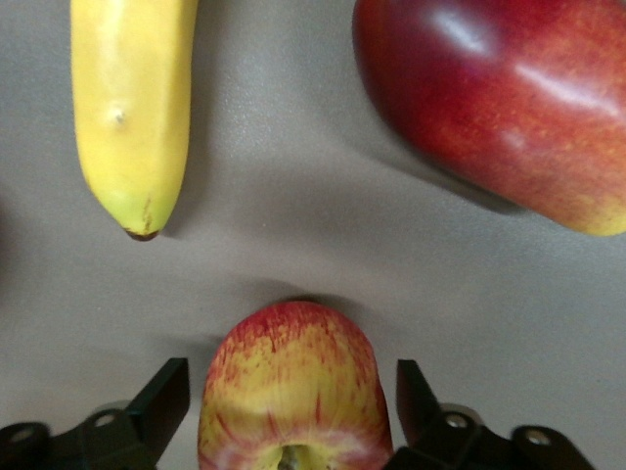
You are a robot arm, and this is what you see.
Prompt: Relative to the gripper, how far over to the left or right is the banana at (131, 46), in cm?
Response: left 4.4 cm

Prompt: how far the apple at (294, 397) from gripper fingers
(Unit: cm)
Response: 5.6 cm

